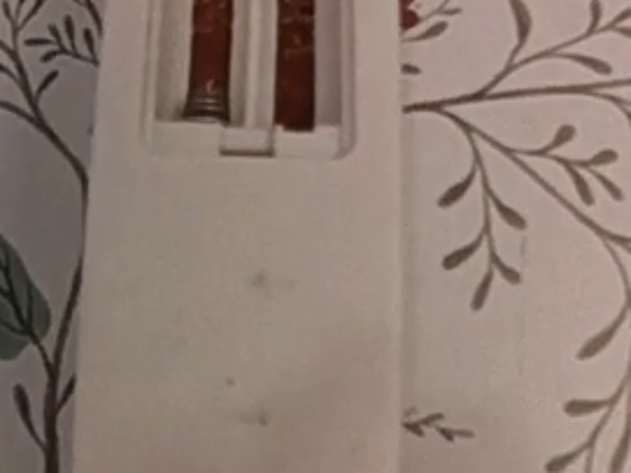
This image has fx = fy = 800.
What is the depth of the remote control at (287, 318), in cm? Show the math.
Real size ~ 3.4 cm
Edges: (82, 310), (401, 323)
Size in pixels = sqrt((401 - 82)**2 + (323 - 310)**2) = 319 px
Depth = focal length * real size / size in pixels = 800 * 3.4 / 319 = 8.5 cm
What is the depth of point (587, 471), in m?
0.12
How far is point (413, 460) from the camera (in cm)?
12.6
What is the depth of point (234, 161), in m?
0.09
